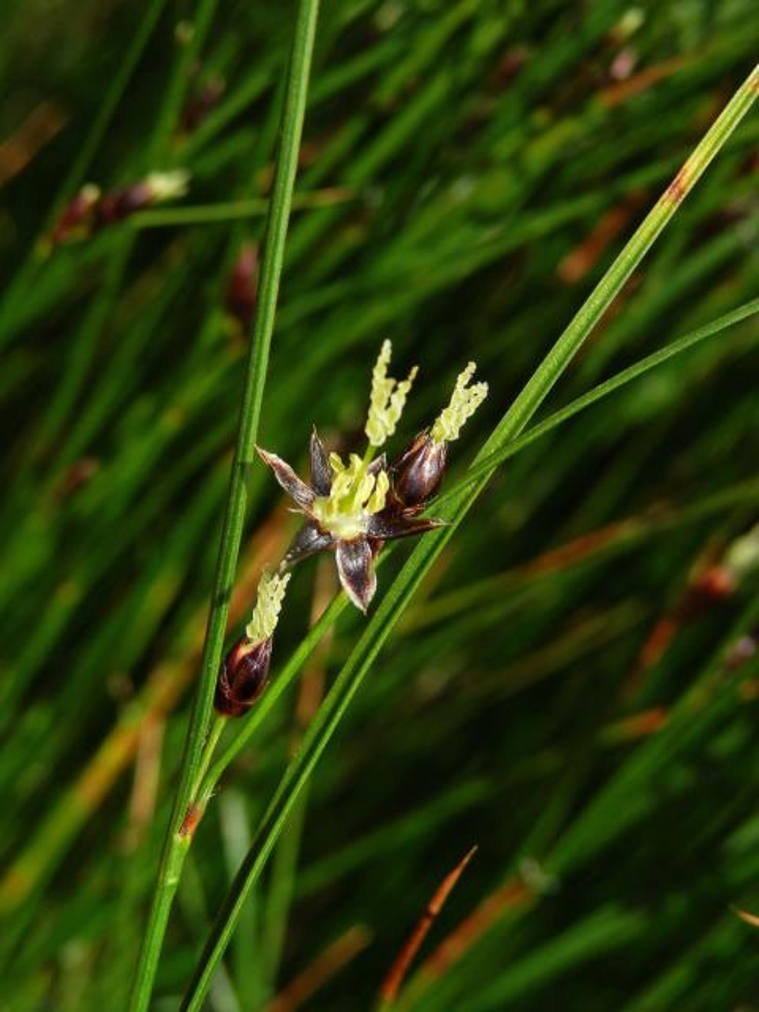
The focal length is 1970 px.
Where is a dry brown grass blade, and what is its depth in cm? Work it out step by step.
Location: (421, 932)
Edge pixels: (383, 1003), (473, 846)
Size in the image = √((473 - 383)² + (1003 - 846)²) = 181 px
Physical size ≈ 1.0 cm
Distance = focal length × physical size / size in the image = 1970 × 1.0 / 181 = 10.9 cm
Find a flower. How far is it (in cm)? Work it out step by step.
Location: (373, 484)
Edge pixels: (291, 563), (468, 364)
Size in the image = √((468 - 291)² + (563 - 364)²) = 266 px
Physical size ≈ 1.2 cm
Distance = focal length × physical size / size in the image = 1970 × 1.2 / 266 = 8.9 cm
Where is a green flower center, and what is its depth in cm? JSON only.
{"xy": [350, 498], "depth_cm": 9.0}
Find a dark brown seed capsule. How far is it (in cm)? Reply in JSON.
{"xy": [242, 677], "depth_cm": 8.8}
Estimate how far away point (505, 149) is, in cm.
15.3
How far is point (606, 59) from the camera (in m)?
0.15
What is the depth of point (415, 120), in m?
0.15
